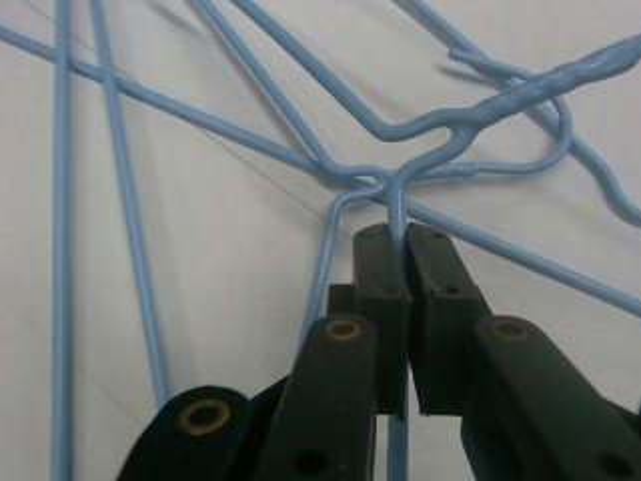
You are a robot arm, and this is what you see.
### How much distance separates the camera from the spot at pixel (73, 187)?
The image puts the spot at pixel (73, 187) at a depth of 174 mm.

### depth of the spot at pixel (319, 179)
Along the camera's viewing axis, the spot at pixel (319, 179) is 171 mm out.

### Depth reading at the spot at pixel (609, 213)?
Relative to the camera, the spot at pixel (609, 213) sits at a depth of 161 mm.

